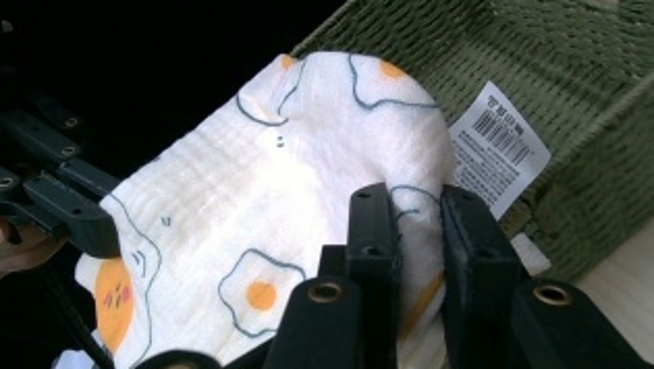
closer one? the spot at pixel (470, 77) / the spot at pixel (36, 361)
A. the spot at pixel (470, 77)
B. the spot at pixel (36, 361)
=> A.
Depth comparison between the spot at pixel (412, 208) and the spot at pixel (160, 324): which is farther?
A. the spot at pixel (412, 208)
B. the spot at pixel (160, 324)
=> B.
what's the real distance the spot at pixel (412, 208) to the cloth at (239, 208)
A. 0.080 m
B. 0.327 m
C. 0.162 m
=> A.
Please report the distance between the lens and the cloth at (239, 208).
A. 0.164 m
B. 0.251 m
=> A.
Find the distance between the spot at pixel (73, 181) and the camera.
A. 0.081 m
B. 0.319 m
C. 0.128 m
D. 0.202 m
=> D.
